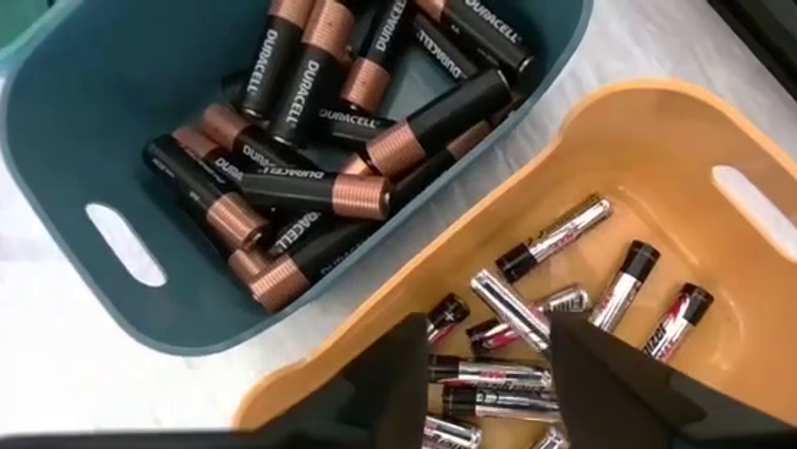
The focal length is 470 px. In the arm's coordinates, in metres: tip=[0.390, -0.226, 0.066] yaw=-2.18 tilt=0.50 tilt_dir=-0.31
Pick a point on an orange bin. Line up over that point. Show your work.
Orange bin: pixel (737, 309)
Going straight down, the gripper lands at: (502, 328)
Error right in the image ~ 0.074 m
Error up in the image ~ 0.006 m
Image right, in the arm's axes = (cos(yaw), sin(yaw)) = (cos(-2.18), sin(-2.18)) = (-0.572, -0.820)
Image up, in the arm's axes = (-sin(yaw), cos(yaw)) = (0.820, -0.572)
Move = error right * image right + error up * image up = 0.074 * (-0.572, -0.820) + 0.006 * (0.820, -0.572) = (-0.037, -0.064) m
New position = tip + move = (0.390, -0.226) + (-0.037, -0.064) = (0.353, -0.290) m
Distance to move = sqrt((-0.037)**2 + (-0.064)**2) = 0.074 m
Lined up before the move (within 0.02 m)? 0.074 >= 0.02, so no
